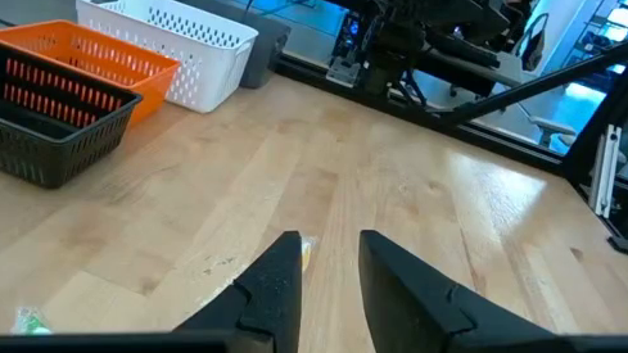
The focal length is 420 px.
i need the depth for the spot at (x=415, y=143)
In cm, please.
63.6
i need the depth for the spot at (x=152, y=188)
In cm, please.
34.3
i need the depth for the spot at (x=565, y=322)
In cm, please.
37.3
